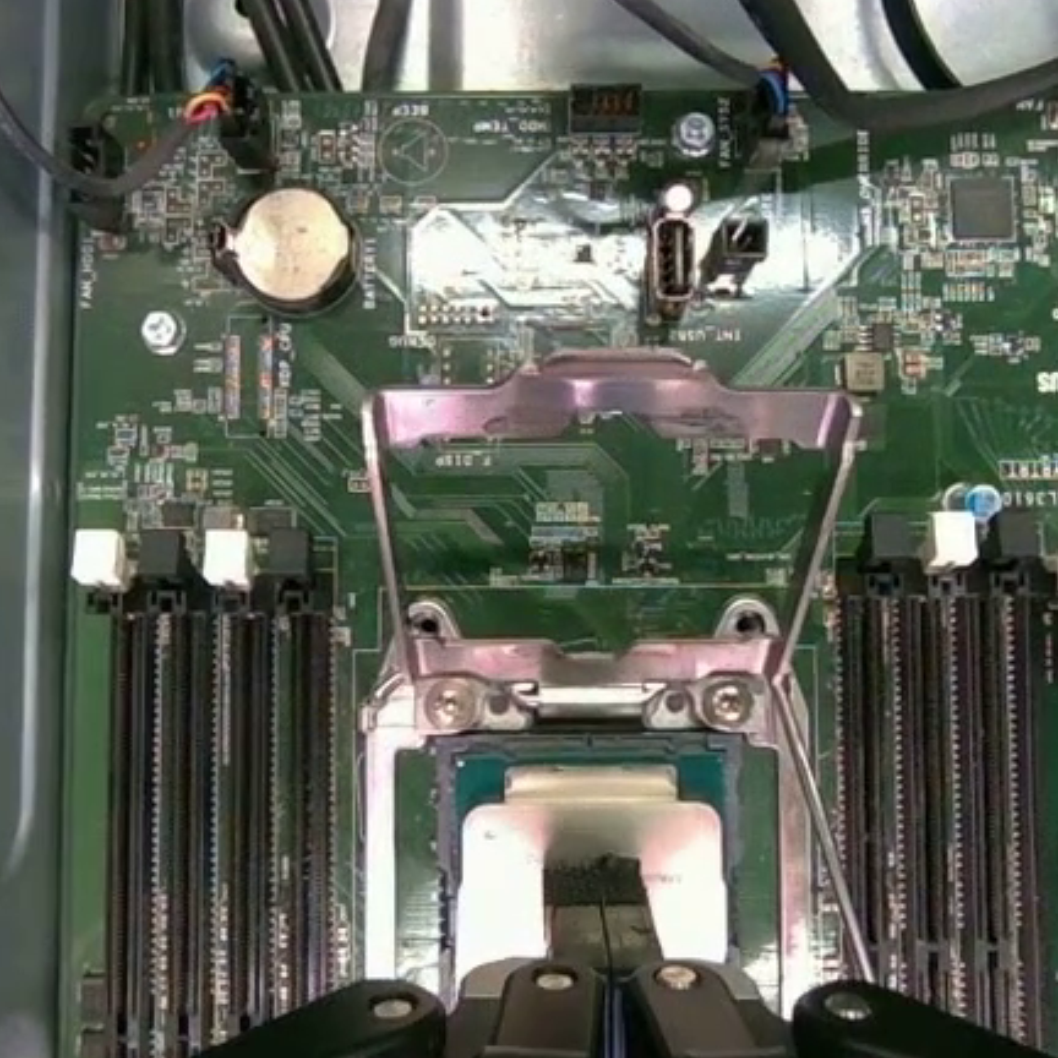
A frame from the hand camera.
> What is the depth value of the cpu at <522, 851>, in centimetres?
Around 16 cm
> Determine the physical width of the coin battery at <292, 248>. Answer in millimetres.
Around 23 mm
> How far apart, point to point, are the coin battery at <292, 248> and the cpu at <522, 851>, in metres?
Around 0.11 m
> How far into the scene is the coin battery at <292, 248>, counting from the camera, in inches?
Around 7 in
